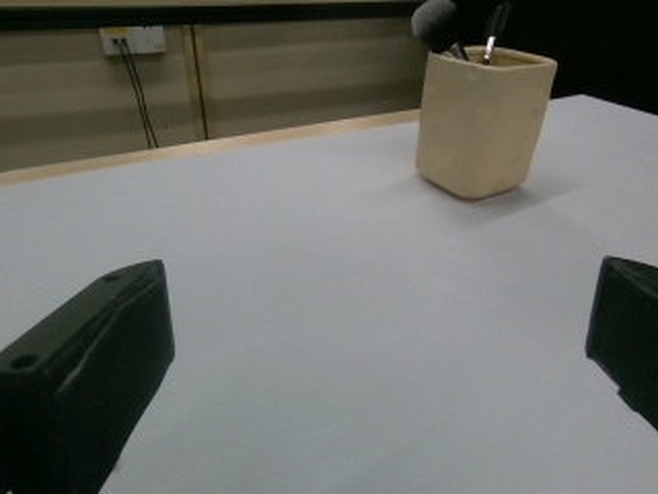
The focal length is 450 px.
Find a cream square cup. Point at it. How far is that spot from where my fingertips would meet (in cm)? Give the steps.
Where the fingertips would meet: pixel (376, 273), depth ≈ 11.2 cm
Cream square cup: pixel (484, 99), depth ≈ 32.4 cm
Forward = object depth - fingertip depth = 32.4 - 11.2 = 21.2 cm
Right of the fingertips ≈ 9.9 cm
Down from the fingertips ≈ -11.4 cm
Total distance = √(forward² + right² + down²) = √(21.2² + 9.9² + (-11.4)²) = 26.0 cm
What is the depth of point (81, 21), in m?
0.90
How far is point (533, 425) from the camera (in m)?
0.20
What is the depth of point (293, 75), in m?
1.60
